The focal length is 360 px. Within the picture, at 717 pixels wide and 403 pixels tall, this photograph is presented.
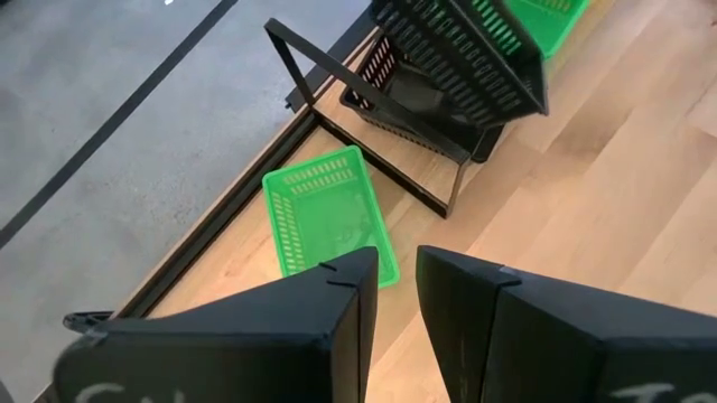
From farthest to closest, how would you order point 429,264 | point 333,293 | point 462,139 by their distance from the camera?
1. point 462,139
2. point 429,264
3. point 333,293

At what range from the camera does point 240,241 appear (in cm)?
43.3

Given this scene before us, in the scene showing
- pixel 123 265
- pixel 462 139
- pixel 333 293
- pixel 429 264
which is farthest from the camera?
pixel 123 265

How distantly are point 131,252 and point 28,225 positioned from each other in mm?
494

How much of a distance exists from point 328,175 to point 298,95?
0.565 metres

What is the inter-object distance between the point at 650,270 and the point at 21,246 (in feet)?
6.209

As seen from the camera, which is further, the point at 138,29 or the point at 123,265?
the point at 138,29

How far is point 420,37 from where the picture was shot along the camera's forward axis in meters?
0.254

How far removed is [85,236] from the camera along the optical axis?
1342 millimetres

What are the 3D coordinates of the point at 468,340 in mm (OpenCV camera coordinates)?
(22, 28, 72)

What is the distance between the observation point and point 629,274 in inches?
14.28

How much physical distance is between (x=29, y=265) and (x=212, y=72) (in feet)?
3.315

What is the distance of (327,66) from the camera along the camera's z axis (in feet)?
0.904

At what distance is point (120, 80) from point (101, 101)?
0.120 m

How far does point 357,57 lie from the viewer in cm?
43.1

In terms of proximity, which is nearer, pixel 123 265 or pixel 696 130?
pixel 696 130

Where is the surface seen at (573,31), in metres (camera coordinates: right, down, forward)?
(0.236, -0.190, 0.398)

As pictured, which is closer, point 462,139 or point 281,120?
point 462,139

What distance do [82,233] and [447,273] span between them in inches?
65.38

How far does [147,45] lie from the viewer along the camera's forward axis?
1568 millimetres

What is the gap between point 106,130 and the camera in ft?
4.824

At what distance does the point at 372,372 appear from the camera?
0.374 meters

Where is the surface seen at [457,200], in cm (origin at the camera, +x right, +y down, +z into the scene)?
(10.9, -0.3, 40.9)
